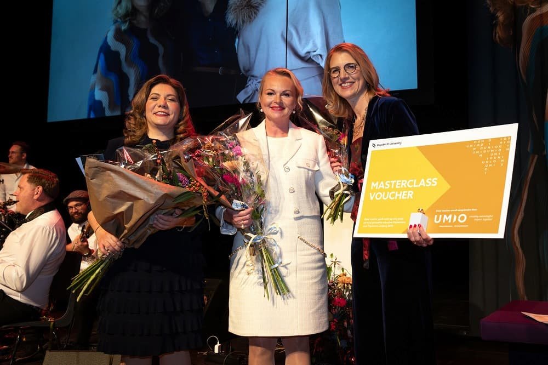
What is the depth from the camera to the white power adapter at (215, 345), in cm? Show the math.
Edge pixels: (214, 335), (214, 353)
Actual size parallel to the image plane ≈ 14.3 cm
Apparent size = 353 − 335 = 18 px
Focal length ≈ 530 px
Distance from the camera = focal length × actual size ÷ apparent size = 530 × 14.3 ÷ 18 = 421.1 cm
